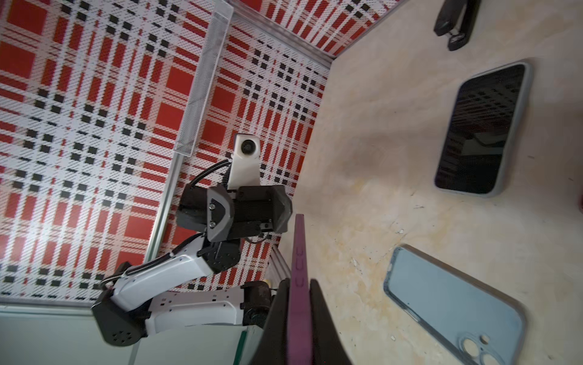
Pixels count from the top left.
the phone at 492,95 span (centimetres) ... 15
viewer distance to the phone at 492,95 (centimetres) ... 25
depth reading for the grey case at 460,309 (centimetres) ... 23
